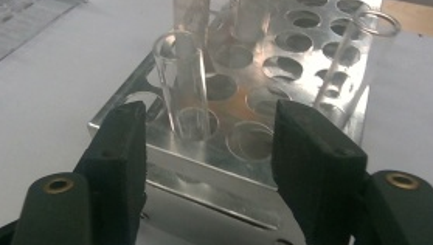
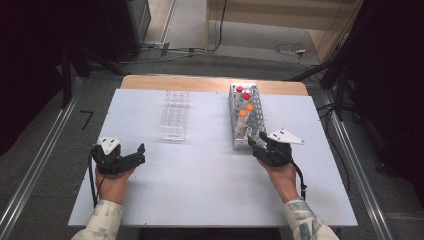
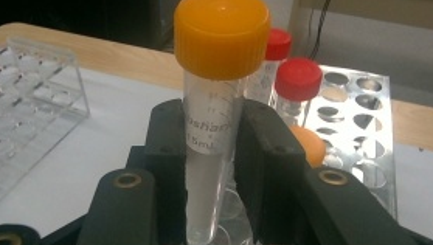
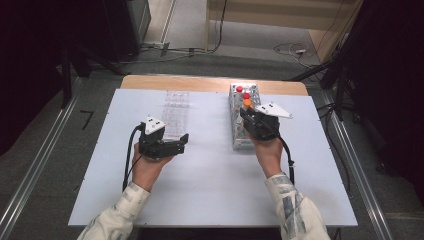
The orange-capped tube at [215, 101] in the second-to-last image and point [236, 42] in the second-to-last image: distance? about 0.7 in
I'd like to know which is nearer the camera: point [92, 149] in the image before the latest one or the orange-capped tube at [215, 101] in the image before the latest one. the orange-capped tube at [215, 101] in the image before the latest one
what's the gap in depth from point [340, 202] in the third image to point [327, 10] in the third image about 51.8 in
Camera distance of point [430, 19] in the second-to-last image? about 51.2 in
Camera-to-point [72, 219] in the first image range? about 2.3 in
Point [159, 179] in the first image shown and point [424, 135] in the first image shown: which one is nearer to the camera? point [159, 179] in the first image shown
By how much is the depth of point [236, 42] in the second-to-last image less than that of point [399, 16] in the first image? 12.7 in
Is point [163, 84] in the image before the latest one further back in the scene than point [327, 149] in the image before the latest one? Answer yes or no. yes
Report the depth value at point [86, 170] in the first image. about 2.9 in
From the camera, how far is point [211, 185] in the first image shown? about 5.0 in
